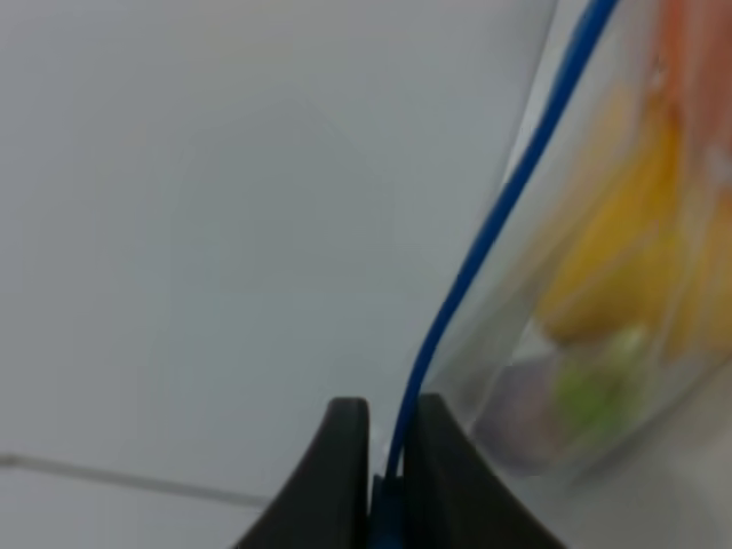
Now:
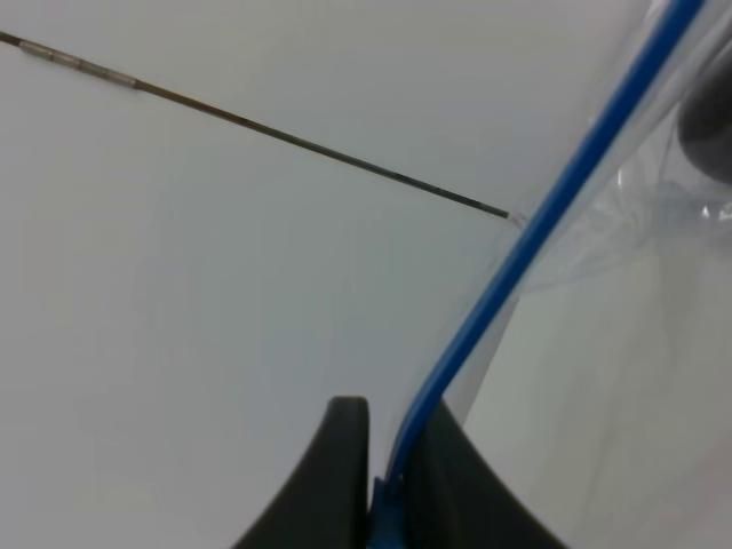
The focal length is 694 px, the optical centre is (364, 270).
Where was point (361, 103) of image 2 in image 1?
[228, 451]
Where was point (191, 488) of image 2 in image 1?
out of view
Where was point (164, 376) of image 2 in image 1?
out of view
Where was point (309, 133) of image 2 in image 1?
[181, 480]
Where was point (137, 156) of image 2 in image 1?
[24, 519]
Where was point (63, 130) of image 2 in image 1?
out of view
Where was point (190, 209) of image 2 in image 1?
out of view
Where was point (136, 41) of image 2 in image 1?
[27, 421]
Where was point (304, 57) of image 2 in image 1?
[176, 419]
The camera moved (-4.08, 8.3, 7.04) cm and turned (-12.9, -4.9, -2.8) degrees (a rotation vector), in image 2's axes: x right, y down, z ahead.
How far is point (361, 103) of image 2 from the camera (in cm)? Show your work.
In image 1: (228, 451)
Lens distortion: small
With the camera's turn undone = (228, 451) rotated by (12.9, 4.9, 2.8) degrees = (288, 284)
Shift in y = 284 - 103 = 181 px
Pixels from centre = 284 - 270 = 14 px
Depth = (focal length × move down - pixels from centre × move ahead) / shift = (694 × 8.3 - 14 × 7.04) / 181 = (5760.2 - 98.56) / 181 = 5661.64 / 181 = 31.3 cm
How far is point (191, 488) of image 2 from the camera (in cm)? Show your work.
In image 1: out of view, so can't triangulate
Estimated depth ≈ 35.2 cm
